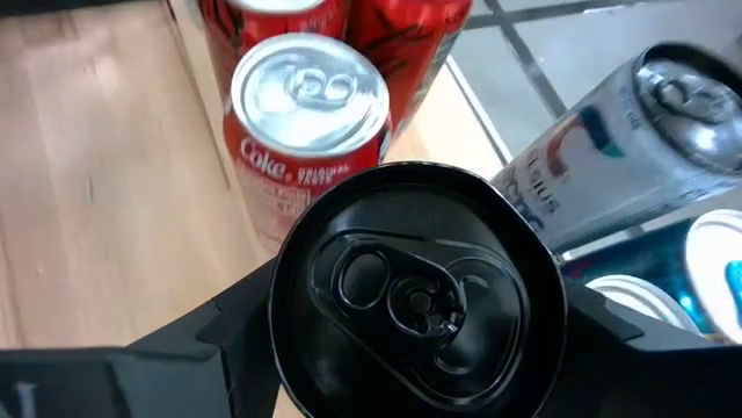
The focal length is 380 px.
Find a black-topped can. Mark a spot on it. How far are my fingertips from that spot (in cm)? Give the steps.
Where the fingertips would meet: at (405, 270), depth ≈ 10.9 cm
Black-topped can: at (419, 309), depth ≈ 7.2 cm
Forward = object depth − fingertip depth = 7.2 − 10.9 = -3.7 cm
Right of the fingertips ≈ -0.1 cm
Down from the fingertips ≈ 0.1 cm
Total distance = √(forward² + right² + down²) = √((-3.7)² + (-0.1)² + 0.1²) = 3.7 cm
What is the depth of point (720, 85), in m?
0.132
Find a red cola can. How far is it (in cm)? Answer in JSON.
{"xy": [402, 33], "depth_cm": 18.0}
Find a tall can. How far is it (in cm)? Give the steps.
Pixel: (638, 156)
Edge pixels: (587, 96), (683, 206)
Size in pixels = √((683 − 587)² + (206 − 96)²) = 146 px
True size ≈ 5.1 cm
Distance = focal length × true size ÷ size in pixels = 380 × 5.1 ÷ 146 = 13.3 cm
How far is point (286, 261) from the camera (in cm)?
7.9
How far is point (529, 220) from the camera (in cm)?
17.9
